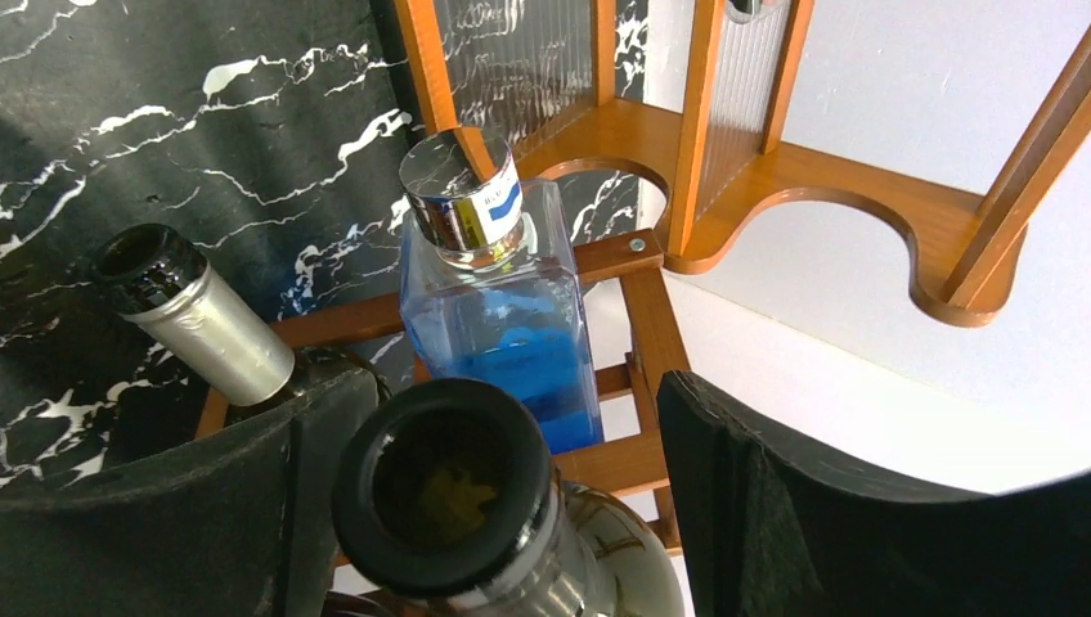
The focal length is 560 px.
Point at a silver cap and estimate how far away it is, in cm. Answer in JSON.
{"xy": [459, 179], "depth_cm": 15.8}
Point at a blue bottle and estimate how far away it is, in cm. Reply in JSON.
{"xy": [494, 320], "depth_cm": 18.5}
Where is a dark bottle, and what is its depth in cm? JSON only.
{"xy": [165, 289], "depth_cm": 16.2}
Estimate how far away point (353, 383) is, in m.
0.130
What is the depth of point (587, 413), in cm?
23.5
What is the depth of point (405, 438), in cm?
7.7
